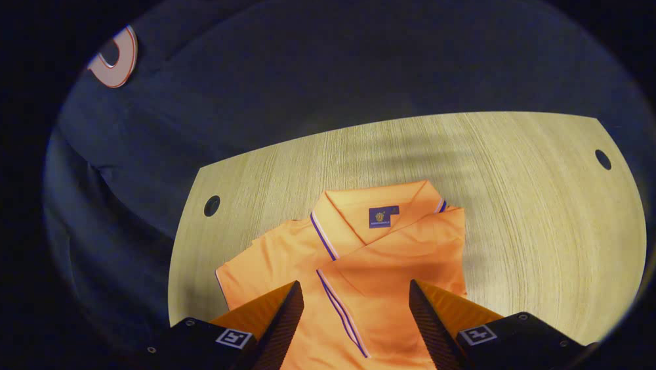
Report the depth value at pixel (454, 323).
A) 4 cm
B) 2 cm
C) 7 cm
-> C
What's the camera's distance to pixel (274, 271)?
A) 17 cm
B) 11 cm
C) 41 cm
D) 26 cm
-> D
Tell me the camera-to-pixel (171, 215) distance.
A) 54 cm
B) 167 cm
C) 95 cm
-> A
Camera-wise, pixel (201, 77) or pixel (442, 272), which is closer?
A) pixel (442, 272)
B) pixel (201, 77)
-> A
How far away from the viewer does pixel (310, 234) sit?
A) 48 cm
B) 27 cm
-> B
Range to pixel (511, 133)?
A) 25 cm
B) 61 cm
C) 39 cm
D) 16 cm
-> A
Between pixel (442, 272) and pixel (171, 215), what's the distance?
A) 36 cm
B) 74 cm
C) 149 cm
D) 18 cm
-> B
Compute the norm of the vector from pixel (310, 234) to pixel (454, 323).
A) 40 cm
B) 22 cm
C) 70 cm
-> B
